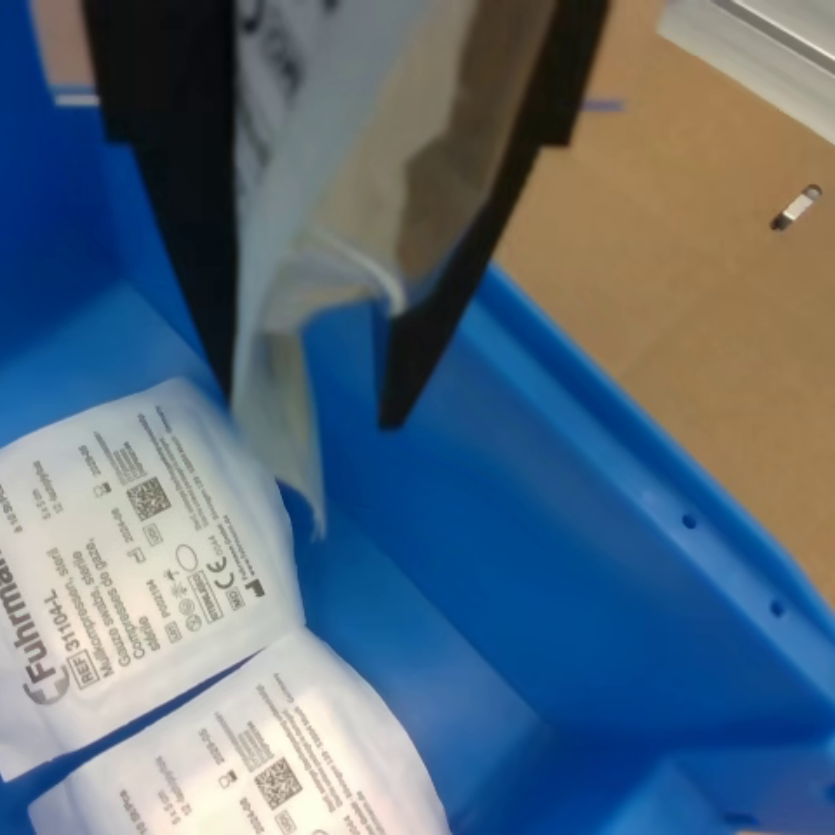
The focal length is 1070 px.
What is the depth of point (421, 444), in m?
0.228
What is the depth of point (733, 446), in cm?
32.8
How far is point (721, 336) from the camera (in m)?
0.348
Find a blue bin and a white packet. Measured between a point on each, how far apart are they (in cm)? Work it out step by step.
Blue bin: at (601, 656), depth ≈ 22.7 cm
White packet: at (98, 566), depth ≈ 24.0 cm
Difference in the image plane ≈ 10.9 cm
Depth difference = 24.0 - 22.7 = 1.3 cm
Distance = √(difference in the image plane² + depth difference²) = √(10.9² + 1.3²) = 11.0 cm
